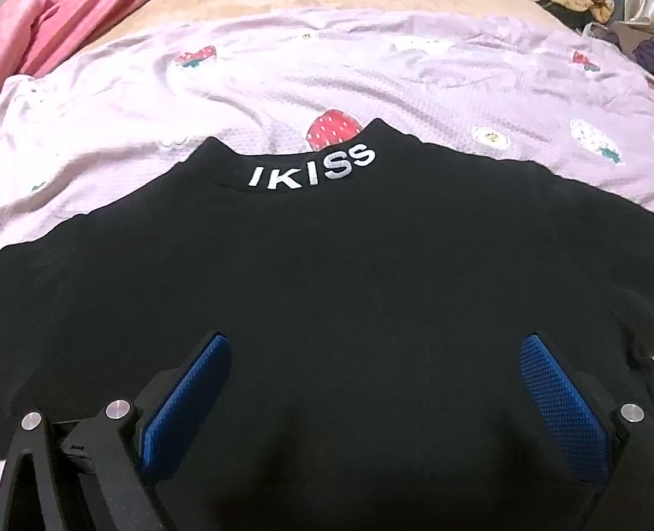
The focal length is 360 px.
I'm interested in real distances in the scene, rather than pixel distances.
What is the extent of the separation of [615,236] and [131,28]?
89.8cm

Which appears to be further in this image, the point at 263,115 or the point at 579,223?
the point at 263,115

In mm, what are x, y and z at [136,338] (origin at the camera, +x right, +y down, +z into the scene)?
(-107, 41, 175)

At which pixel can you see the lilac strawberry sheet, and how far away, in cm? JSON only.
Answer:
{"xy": [432, 74], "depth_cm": 33.7}

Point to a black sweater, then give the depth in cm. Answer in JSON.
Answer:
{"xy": [374, 287], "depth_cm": 19.4}

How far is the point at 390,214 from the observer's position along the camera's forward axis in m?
0.22

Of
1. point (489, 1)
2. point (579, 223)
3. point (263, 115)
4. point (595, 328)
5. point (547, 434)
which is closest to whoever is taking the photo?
point (547, 434)

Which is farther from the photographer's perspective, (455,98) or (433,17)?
(433,17)

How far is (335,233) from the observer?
0.21 metres

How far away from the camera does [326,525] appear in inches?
5.19

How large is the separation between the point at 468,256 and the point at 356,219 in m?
0.07

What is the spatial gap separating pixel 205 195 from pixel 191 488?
0.18 m

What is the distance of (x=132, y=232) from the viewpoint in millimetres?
215

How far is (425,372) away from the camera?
0.546 feet

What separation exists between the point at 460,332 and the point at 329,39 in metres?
0.39

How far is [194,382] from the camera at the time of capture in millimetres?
94

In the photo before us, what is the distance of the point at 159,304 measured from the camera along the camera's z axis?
18.6cm

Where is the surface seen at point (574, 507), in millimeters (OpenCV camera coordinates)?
(122, 133, 120)

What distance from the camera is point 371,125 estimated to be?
0.849 ft
